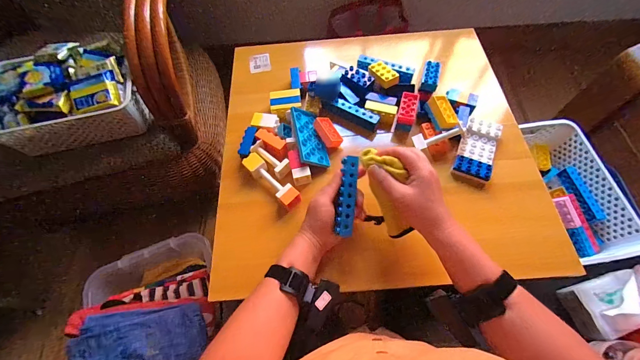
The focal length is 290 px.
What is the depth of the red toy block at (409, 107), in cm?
56.9
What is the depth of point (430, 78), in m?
0.578
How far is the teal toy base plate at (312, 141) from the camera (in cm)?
56.3
